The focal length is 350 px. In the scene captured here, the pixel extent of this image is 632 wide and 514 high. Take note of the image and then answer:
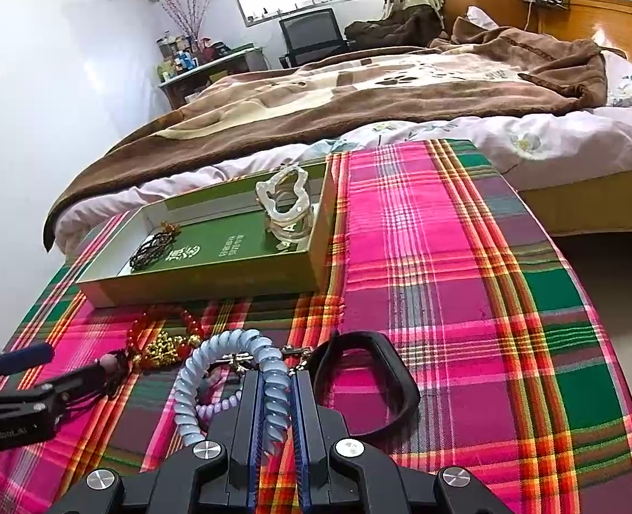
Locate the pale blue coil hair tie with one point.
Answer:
(240, 368)

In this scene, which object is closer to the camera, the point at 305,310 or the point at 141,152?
the point at 305,310

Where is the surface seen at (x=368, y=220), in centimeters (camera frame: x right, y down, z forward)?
(4.5, -3.2, 29.6)

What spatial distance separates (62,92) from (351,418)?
2052mm

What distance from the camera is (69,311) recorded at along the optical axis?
12.32 inches

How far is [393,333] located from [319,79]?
1.137m

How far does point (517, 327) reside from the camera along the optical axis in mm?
176

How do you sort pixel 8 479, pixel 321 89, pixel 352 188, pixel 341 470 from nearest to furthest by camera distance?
pixel 341 470, pixel 8 479, pixel 352 188, pixel 321 89

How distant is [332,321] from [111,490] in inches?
6.80

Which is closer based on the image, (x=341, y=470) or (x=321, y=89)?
(x=341, y=470)

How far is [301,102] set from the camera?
94.2 centimetres

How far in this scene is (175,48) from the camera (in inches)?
90.30

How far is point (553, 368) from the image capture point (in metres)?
0.148

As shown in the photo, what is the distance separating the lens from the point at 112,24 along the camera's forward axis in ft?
5.558

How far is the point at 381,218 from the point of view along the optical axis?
0.294 meters

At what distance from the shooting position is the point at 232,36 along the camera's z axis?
7.726 feet

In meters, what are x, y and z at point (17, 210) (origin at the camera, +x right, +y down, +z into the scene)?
(-1.286, -0.254, 1.082)
